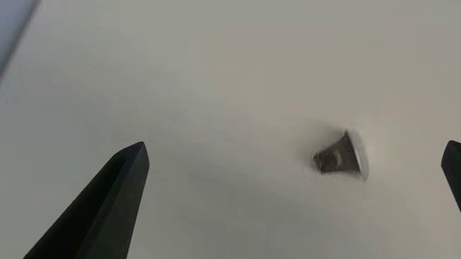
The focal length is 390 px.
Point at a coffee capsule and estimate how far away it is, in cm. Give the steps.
Position in the image: (341, 157)
Edges: (339, 174), (346, 130)
Size in the image = √((346 - 339)² + (174 - 130)²) = 45 px
Physical size ≈ 2.6 cm
Distance = focal length × physical size / size in the image = 390 × 2.6 / 45 = 22.5 cm
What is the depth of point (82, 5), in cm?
26.0
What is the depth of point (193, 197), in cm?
25.8
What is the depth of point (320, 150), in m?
0.257
